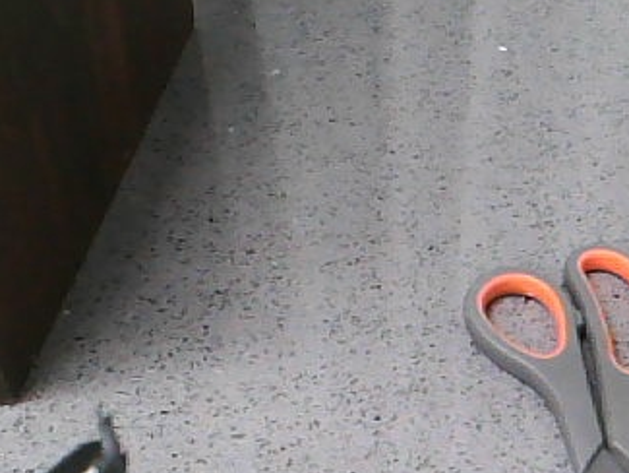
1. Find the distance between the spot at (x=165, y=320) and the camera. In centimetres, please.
Looks like 36.4 cm.
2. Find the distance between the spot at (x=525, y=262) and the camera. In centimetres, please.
Looks like 37.5 cm.
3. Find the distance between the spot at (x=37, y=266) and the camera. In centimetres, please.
Looks like 34.8 cm.
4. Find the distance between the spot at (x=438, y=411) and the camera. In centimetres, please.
Looks like 32.5 cm.
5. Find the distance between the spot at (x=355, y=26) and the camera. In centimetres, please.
Looks like 51.3 cm.
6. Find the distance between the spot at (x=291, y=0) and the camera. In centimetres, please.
Looks like 53.6 cm.
